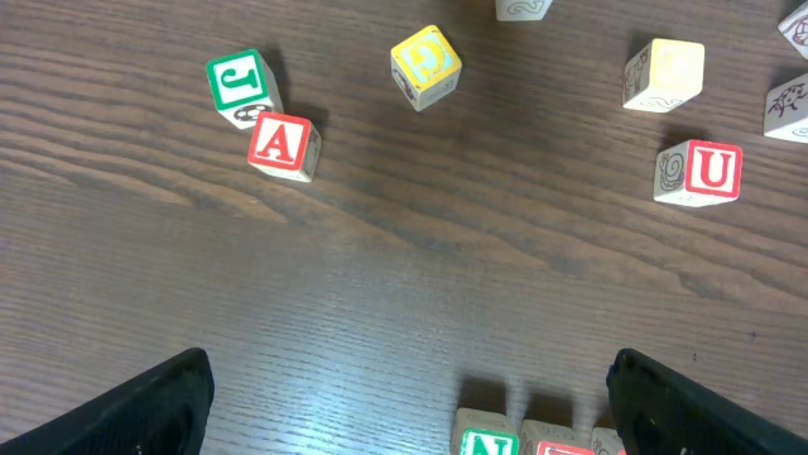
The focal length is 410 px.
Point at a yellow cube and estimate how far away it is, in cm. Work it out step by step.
Position in the image: (665, 68)
Opposite edges: (661, 111), (666, 39)
Size in the image = sqrt((666 - 661)^2 + (111 - 39)^2) = 72 px
Actual size: about 4.0 cm
Depth = focal length * actual size / size in the image = 410 * 4.0 / 72 = 22.8 cm
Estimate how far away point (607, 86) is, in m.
0.257
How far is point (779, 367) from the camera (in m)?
0.243
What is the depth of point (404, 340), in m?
0.245
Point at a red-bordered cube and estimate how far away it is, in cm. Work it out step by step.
Position in the image: (284, 147)
Opposite edges: (252, 140), (318, 153)
Size in the image = sqrt((318 - 252)^2 + (153 - 140)^2) = 67 px
Actual size: about 3.6 cm
Depth = focal length * actual size / size in the image = 410 * 3.6 / 67 = 22.0 cm
